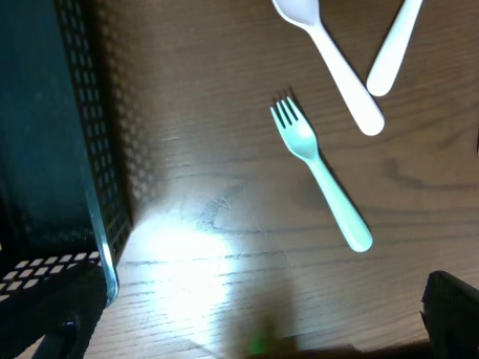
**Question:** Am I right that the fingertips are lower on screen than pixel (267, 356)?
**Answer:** No.

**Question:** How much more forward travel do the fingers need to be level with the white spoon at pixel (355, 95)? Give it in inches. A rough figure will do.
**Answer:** Around 8 inches forward.

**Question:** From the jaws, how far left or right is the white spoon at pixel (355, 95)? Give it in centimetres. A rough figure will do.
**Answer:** It comes to 8 centimetres right.

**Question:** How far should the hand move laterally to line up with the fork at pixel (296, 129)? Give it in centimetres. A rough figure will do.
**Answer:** It comes to 3 centimetres right.

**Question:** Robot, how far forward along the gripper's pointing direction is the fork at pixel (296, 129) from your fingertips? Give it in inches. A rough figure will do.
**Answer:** 8 inches more.

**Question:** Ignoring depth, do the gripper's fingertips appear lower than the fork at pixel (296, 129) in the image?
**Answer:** Yes.

